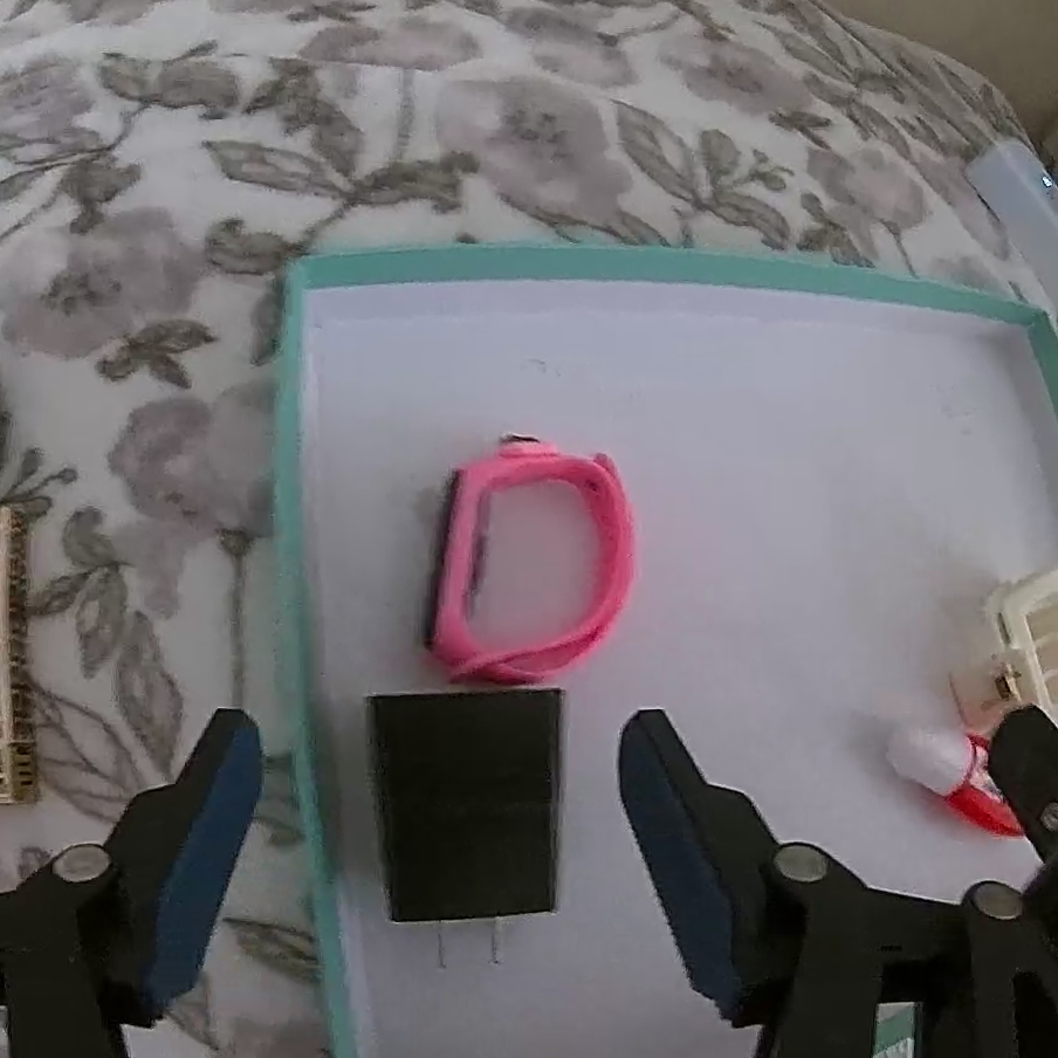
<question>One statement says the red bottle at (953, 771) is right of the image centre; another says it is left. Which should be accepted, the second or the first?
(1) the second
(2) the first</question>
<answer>2</answer>
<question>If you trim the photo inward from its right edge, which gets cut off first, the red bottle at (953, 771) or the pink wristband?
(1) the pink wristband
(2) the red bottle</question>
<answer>2</answer>
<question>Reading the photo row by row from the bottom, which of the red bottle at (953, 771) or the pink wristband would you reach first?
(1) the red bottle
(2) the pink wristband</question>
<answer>1</answer>
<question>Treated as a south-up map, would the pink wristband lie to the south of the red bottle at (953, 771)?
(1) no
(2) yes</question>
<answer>2</answer>
